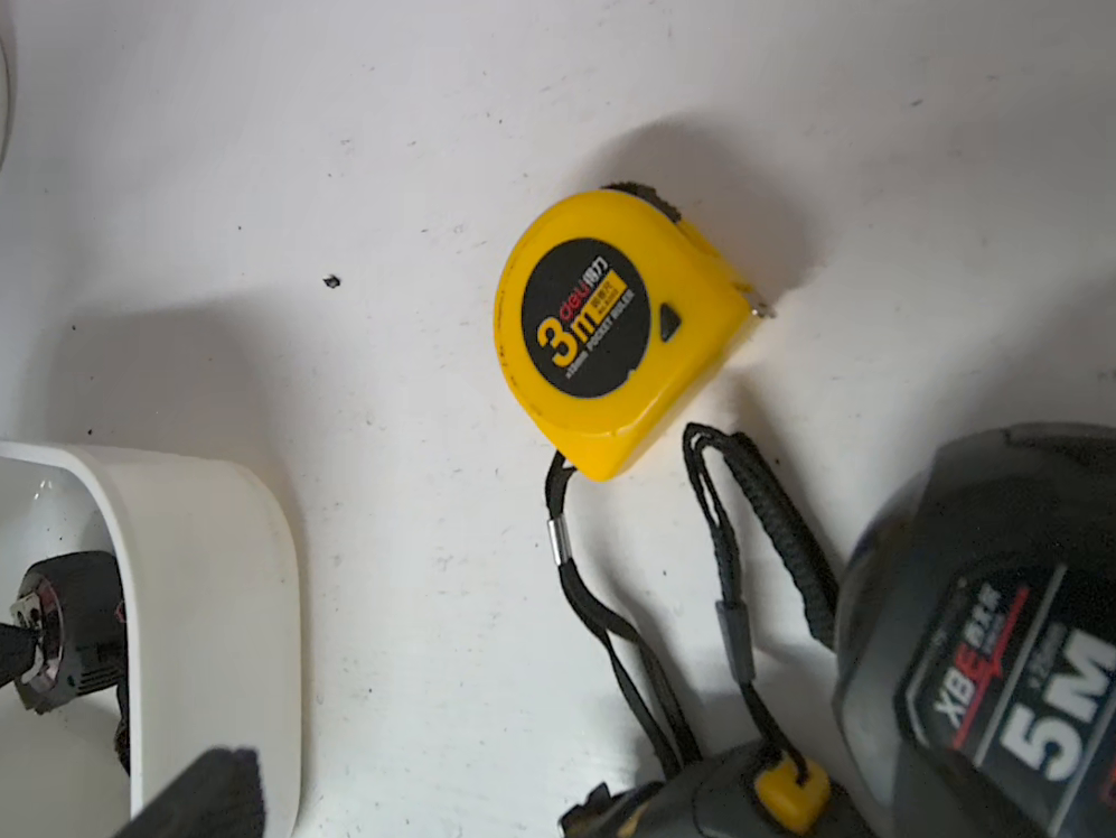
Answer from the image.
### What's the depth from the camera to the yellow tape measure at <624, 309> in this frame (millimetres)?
Approximately 172 millimetres.

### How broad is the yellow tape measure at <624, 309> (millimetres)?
Approximately 57 millimetres.

